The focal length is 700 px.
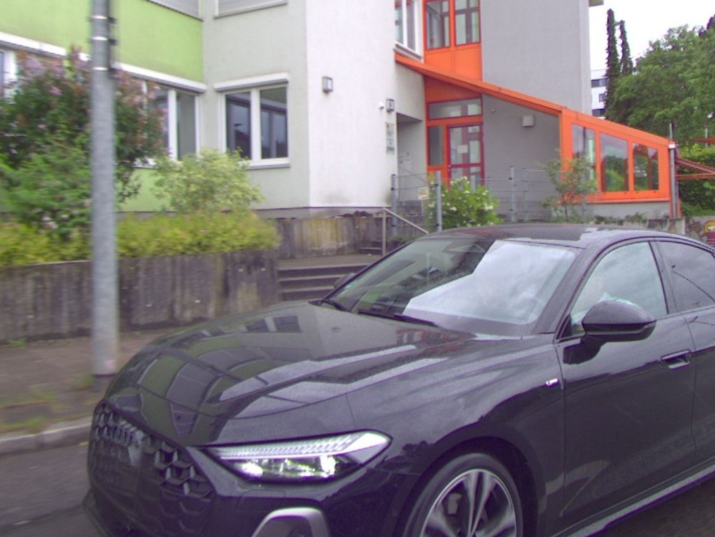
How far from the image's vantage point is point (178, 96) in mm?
15336

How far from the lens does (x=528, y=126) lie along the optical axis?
1835cm

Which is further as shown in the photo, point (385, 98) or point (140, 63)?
point (385, 98)

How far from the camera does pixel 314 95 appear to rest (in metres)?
14.1

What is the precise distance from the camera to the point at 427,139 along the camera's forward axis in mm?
19761

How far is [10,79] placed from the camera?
9.05 meters

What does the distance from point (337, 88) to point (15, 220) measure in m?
8.59

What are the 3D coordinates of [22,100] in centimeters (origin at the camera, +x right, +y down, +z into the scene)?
(-436, -209, 881)

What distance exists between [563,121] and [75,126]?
1113 centimetres

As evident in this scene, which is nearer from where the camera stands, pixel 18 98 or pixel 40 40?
pixel 18 98

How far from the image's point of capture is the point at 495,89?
17415 millimetres

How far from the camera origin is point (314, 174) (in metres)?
14.1

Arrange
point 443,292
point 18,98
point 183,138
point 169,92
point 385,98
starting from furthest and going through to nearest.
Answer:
point 385,98, point 183,138, point 169,92, point 18,98, point 443,292

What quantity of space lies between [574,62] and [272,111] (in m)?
7.79

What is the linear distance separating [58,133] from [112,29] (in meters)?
4.34

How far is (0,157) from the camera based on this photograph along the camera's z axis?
374 inches

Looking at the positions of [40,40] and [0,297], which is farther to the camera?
[40,40]

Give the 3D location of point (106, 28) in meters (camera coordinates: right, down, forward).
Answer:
(-1.88, -1.73, 5.07)

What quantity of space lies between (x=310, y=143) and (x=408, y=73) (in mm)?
5810

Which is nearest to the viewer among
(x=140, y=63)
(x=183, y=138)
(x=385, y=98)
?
(x=140, y=63)

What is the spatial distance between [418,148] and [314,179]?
648cm

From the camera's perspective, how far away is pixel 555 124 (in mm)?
18061

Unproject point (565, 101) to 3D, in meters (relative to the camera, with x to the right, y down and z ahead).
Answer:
(5.30, -4.12, 17.89)
